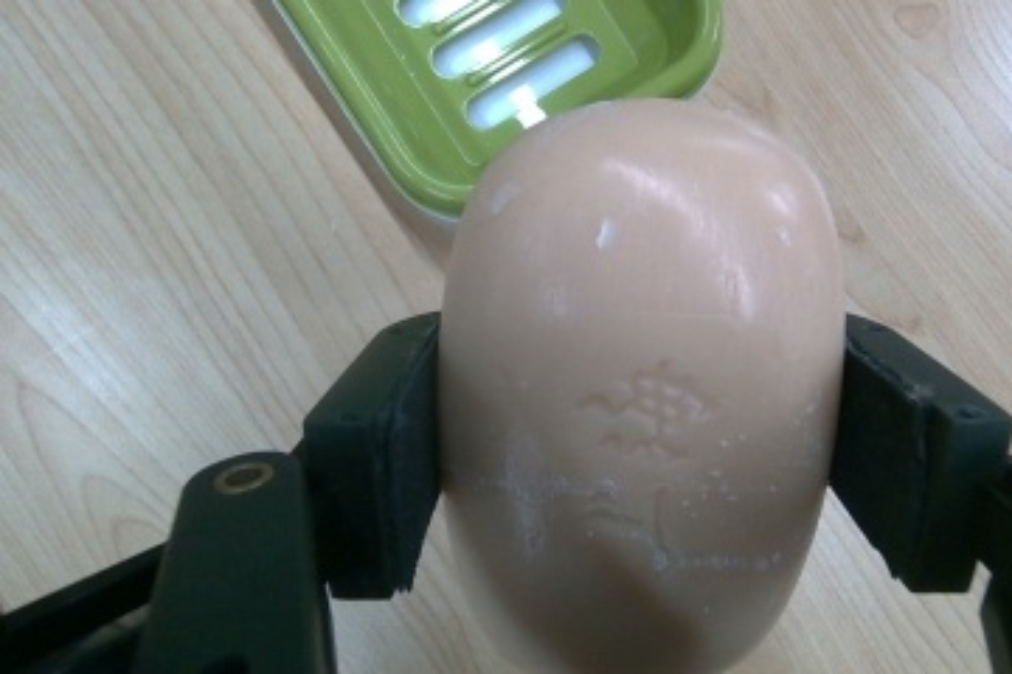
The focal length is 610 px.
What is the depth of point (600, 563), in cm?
8.0
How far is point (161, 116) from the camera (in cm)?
17.3
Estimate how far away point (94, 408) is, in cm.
17.0
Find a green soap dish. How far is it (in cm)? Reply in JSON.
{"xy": [448, 74], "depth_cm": 17.6}
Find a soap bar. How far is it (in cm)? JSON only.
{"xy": [642, 332], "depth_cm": 7.4}
